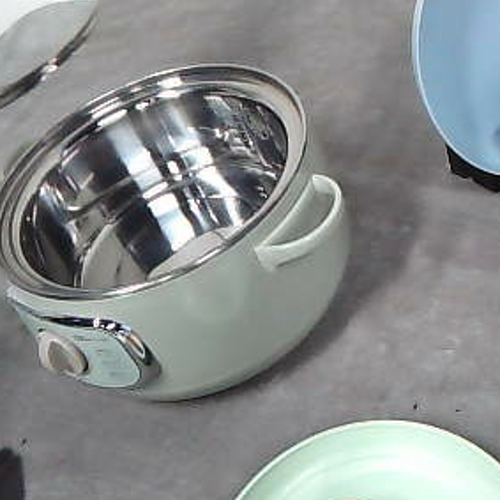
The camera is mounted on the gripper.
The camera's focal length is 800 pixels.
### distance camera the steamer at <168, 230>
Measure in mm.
655 millimetres

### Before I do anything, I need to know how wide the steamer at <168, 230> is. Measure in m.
0.219 metres

